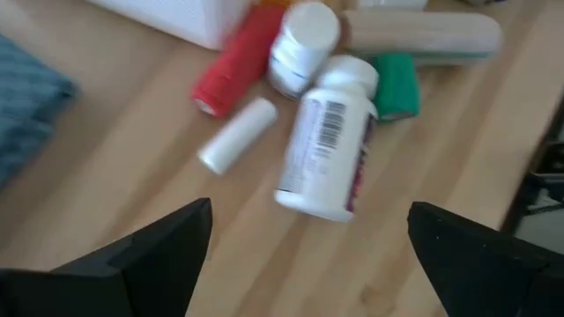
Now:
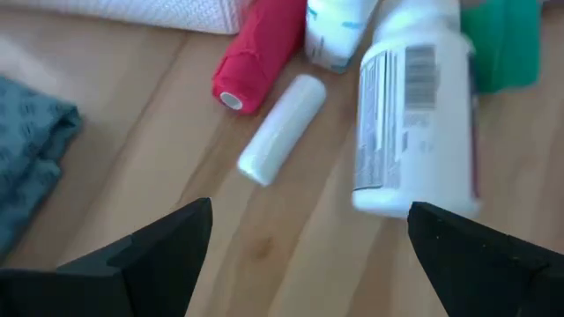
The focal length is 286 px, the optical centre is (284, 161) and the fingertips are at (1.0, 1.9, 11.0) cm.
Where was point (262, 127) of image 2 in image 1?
[223, 132]
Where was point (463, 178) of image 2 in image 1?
[342, 196]
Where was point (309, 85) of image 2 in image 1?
[264, 107]
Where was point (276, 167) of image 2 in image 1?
[229, 163]
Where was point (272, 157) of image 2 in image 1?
[228, 155]
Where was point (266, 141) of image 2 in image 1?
[224, 143]
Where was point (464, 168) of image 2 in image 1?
[344, 190]
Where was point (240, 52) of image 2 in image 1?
[218, 75]
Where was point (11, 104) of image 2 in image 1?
[21, 73]
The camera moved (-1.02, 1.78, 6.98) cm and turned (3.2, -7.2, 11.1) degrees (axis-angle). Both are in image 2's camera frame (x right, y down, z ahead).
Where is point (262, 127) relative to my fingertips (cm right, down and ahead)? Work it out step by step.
In image 1: (223, 132)
Lens distortion: small
With the camera's turn undone = (223, 132) rotated by (-3.2, 7.2, -11.1) degrees = (257, 157)
Disparity in y = 157 − 127 = 30 px
Pixels from centre = 157 − 161 = -4 px
Depth = (focal length × move down − pixels from centre × move ahead) / disparity = (286 × 1.78 − (-4) × 6.98) / 30 = (509.08 − (-27.92)) / 30 = 537 / 30 = 17.9 cm
Right of the camera = (x − centre x) × depth / focal length = (262 − 284) × 17.9 / 286 = -1.4 cm
Down from the camera = (y − centre y) × depth / focal length = (127 − 161) × 17.9 / 286 = -2.1 cm
From the fingertips = (right, down, depth) − fingertips = (-1.4, -2.1, 17.9) − (1.0, 1.9, 11.0) = (-2.4, -4.0, 6.9) cm
Between the fingers? no
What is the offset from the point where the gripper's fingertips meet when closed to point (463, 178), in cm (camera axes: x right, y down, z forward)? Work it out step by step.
In image 1: (342, 196)
Lens distortion: small
With the camera's turn undone = (342, 196) rotated by (-3.2, 7.2, -11.1) degrees = (389, 198)
Disparity in x = 389 − 463 = -74 px
Pixels from centre = 389 − 284 = 105 px
Depth = (focal length × move right − pixels from centre × move ahead) / disparity = (286 × (-1.02) − 105 × 6.98) / (-74) = (-291.72 − 732.9) / (-74) = -1024.62 / (-74) = 13.8 cm
Right of the camera ≈ 8.8 cm
Down from the camera ≈ 0.8 cm
From the fingertips = (right, down, depth) − fingertips = (8.8, 0.8, 13.8) − (1.0, 1.9, 11.0) = (7.8, -1.1, 2.8) cm
Between the fingers? no
